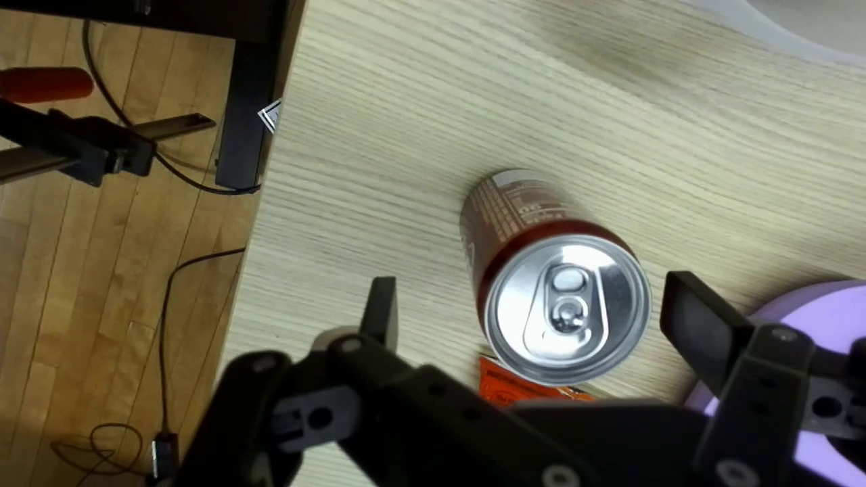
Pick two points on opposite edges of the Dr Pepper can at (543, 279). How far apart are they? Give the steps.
Physical size ≈ 5.2 cm
Edges: (490, 344), (592, 221)
Size in the image = sqrt((592 - 490)^2 + (344 - 221)^2) = 160 px
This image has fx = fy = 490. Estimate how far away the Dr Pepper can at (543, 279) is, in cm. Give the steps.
Depth = focal length * physical size / size in the image = 490 * 5.2 / 160 = 15.9 cm
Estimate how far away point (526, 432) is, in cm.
7.7
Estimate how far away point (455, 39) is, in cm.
22.9
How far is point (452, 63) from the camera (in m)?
0.233
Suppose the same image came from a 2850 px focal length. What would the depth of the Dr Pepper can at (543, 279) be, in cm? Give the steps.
Depth = focal length * physical size / size in the image = 2850 * 5.2 / 160 = 92.6 cm
